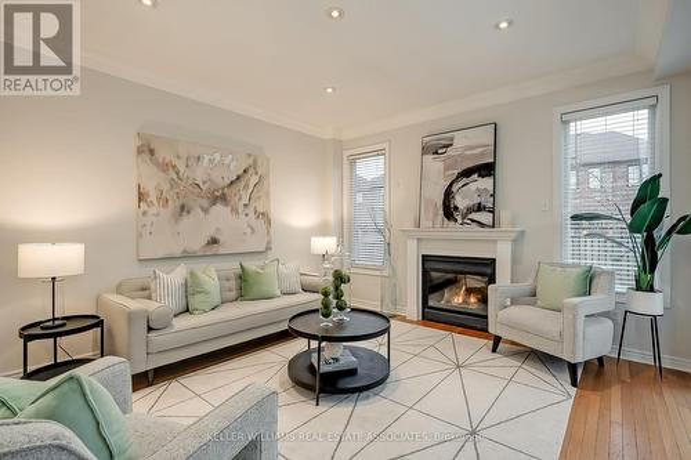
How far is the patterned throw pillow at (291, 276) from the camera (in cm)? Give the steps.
Endpoints: (288, 262), (291, 294)
True size ≈ 38.5 cm
Apparent size = √((291 - 288)² + (294 - 262)²) = 32 px
Focal length ≈ 350 px
Distance = focal length × true size / apparent size = 350 × 38.5 / 32 = 421.1 cm
